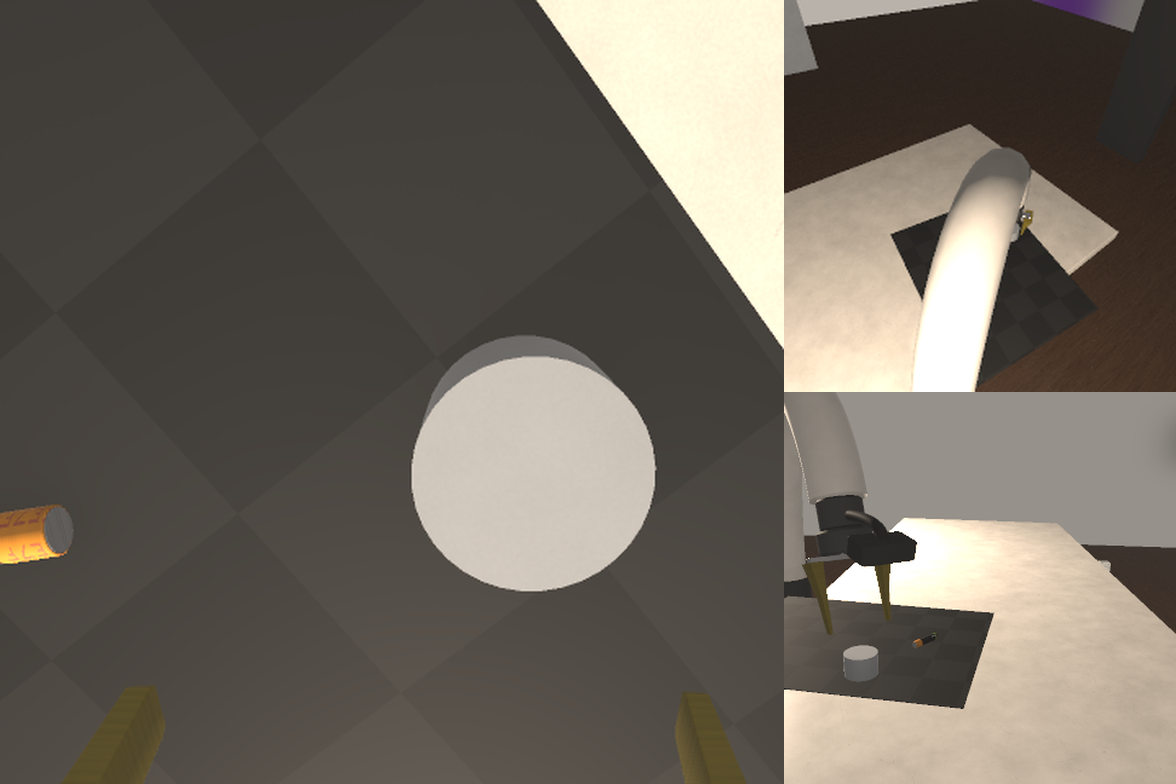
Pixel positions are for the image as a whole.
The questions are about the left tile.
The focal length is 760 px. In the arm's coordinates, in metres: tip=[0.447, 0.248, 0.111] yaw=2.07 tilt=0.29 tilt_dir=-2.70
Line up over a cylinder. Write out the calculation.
Cylinder: at (531, 465)
Spot straight below the gripper: (438, 574)
Gap right in the picture: about 0.018 m
Gap up in the picture: about 0.033 m
Picture right, in the arm's axes = (cos(yaw), sin(yaw)) = (cos(2.07), sin(2.07)) = (-0.479, 0.878)
Picture up, in the arm's axes = (-sin(yaw), cos(yaw)) = (-0.878, -0.479)
Move = gap right * picture right + gap up * picture up = 0.018 * (-0.479, 0.878) + 0.033 * (-0.878, -0.479) = (-0.038, 0.000) m
New position = tip + move = (0.447, 0.248) + (-0.038, 0.000) = (0.409, 0.248) m
Distance to move = sqrt((-0.038)^2 + 0.000^2) = 0.038 m
Lined up before moving (within 0.02 m)? 0.038 >= 0.02, so no
